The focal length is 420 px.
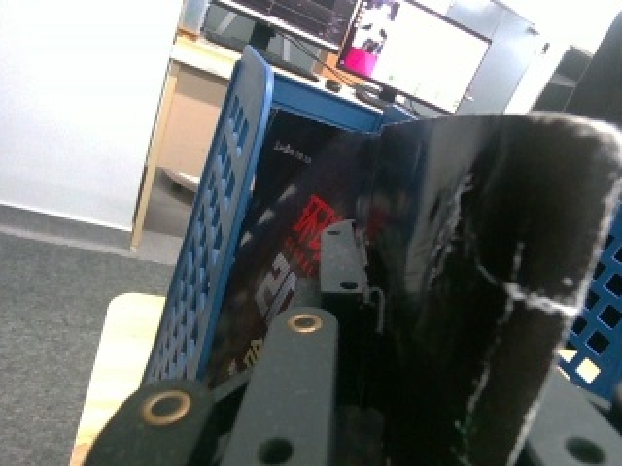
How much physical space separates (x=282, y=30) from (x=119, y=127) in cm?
76.7

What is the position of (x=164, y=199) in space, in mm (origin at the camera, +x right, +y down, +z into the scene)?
(-673, -156, 1963)

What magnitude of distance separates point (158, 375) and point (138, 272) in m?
1.328

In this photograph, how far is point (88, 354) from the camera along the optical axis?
1.111 m

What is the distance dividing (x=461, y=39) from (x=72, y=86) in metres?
1.505

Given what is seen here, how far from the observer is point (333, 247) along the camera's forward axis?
0.341 ft

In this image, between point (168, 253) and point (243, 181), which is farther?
point (168, 253)

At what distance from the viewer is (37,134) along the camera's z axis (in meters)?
1.297

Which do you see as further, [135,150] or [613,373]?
[135,150]

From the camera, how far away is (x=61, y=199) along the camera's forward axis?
4.642 feet

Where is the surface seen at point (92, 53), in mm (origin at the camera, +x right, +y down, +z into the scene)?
(-620, -510, 1213)

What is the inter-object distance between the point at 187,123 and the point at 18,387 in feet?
2.880

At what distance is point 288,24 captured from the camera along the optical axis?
1.672 meters

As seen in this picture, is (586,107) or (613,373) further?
(586,107)

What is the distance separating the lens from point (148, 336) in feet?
1.283

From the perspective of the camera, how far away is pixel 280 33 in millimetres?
1708

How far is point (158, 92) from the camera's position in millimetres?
1302
